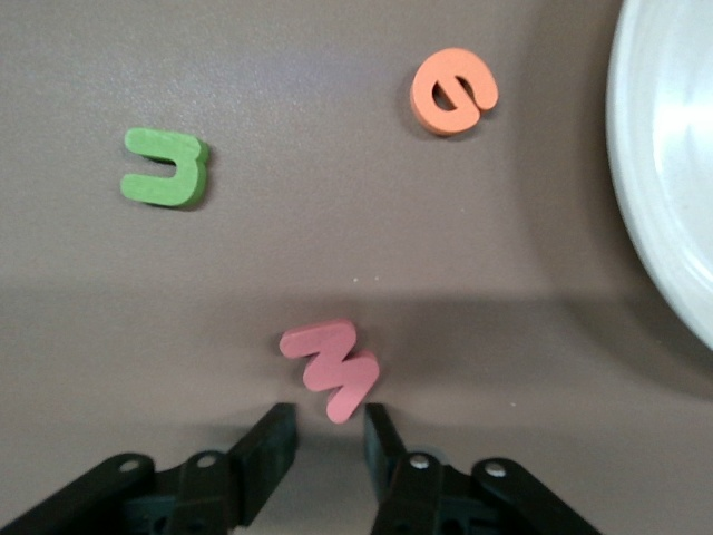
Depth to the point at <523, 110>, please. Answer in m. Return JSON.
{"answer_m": 0.143}
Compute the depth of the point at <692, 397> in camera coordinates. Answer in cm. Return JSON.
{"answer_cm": 15.4}
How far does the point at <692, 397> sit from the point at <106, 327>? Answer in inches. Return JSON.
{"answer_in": 8.3}
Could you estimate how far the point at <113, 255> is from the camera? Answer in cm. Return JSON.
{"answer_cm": 14.6}
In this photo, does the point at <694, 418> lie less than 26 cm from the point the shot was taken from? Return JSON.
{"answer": true}
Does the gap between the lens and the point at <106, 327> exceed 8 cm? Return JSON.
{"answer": true}
